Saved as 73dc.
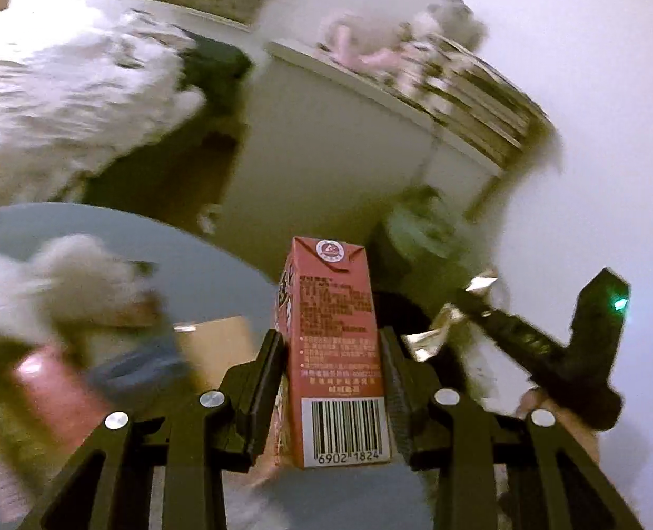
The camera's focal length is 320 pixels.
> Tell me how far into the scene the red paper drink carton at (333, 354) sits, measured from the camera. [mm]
97 mm.
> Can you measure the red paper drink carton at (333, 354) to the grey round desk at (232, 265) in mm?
253 mm.
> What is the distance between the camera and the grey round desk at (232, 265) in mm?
328 mm.
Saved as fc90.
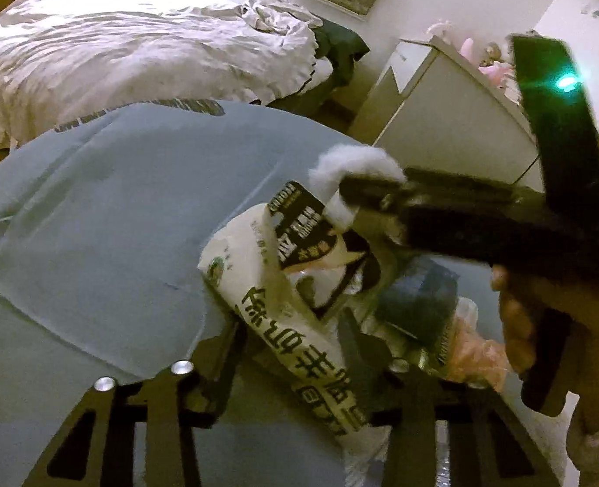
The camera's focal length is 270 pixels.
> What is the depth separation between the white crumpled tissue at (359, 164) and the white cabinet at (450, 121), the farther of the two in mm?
359 mm.
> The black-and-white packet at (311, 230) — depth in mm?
147 mm.
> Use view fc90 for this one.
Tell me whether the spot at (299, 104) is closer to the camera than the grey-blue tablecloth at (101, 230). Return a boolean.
False
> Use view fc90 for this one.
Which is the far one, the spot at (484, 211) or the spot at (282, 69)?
The spot at (282, 69).
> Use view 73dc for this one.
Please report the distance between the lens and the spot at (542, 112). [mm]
537 mm.
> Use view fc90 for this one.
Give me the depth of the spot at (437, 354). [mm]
141 mm.
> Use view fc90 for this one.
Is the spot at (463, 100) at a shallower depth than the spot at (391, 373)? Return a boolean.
False
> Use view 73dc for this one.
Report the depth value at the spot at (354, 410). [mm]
90 mm.
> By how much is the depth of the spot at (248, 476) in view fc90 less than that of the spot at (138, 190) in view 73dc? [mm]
688 mm.
